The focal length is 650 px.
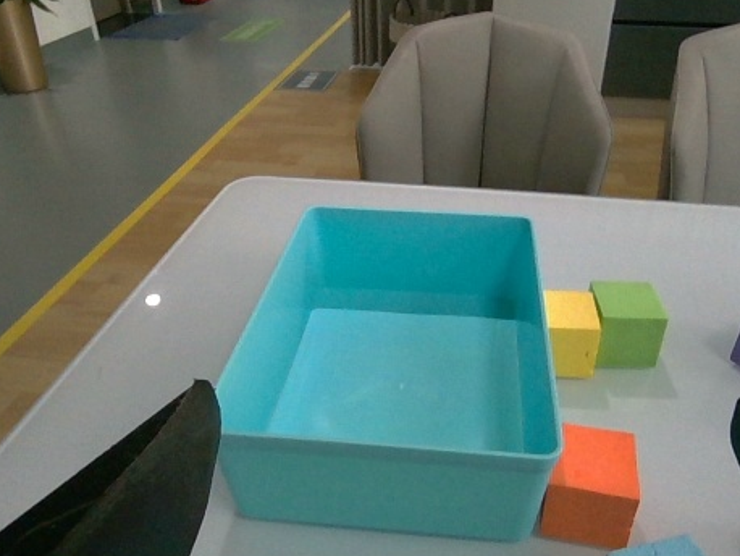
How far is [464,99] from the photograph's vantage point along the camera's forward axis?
997 mm

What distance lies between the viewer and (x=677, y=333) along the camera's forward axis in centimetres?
65.1

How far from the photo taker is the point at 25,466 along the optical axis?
544 mm

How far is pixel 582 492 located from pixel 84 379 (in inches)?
18.36

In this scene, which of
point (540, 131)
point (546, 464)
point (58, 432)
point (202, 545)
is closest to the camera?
point (546, 464)

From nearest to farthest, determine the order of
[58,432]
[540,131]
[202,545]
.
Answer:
[202,545]
[58,432]
[540,131]

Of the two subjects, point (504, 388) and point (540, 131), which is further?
point (540, 131)

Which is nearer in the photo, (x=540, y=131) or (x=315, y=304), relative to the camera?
(x=315, y=304)

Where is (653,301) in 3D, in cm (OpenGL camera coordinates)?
(26.6, -2.2, -58.8)

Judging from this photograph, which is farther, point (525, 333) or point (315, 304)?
point (315, 304)

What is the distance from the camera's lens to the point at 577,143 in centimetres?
96.5

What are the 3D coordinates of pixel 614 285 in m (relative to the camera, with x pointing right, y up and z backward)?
(0.238, -0.007, -0.613)

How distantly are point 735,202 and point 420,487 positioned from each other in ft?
2.698

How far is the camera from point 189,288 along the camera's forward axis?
2.500 feet

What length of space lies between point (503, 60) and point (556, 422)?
713 millimetres

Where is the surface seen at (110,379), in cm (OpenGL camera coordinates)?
(-24.6, -9.6, -63.1)

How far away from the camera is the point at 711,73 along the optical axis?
0.939 meters

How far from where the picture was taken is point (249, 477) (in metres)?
0.451

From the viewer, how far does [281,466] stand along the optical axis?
17.18 inches

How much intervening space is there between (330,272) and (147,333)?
0.661ft

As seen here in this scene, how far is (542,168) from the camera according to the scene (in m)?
1.006

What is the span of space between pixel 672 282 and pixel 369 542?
484mm

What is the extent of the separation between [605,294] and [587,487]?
0.751 ft
